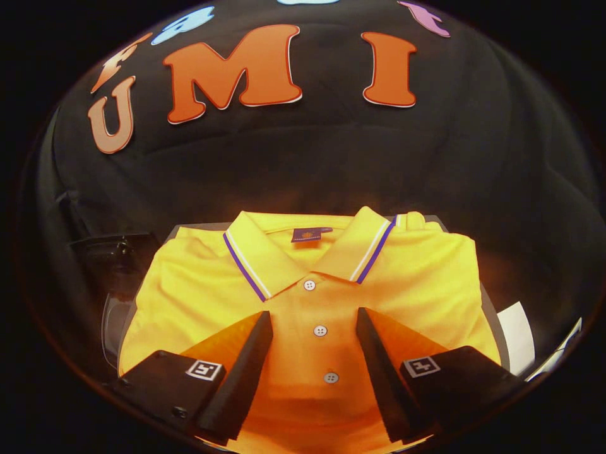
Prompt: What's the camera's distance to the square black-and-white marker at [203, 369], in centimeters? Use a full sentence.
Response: The camera is separated from the square black-and-white marker at [203, 369] by 6 centimeters.

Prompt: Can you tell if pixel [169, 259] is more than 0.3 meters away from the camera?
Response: Nope.

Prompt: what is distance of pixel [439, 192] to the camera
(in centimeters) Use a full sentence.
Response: Seen from the camera, pixel [439, 192] lies at a depth of 60 centimeters.

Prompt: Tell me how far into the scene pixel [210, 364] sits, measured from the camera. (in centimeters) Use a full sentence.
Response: The camera sees pixel [210, 364] at a depth of 7 centimeters.

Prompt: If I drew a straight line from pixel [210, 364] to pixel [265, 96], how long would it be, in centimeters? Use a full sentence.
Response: Going straight from pixel [210, 364] to pixel [265, 96] covers 56 centimeters.

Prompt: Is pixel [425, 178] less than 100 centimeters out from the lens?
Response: Yep.

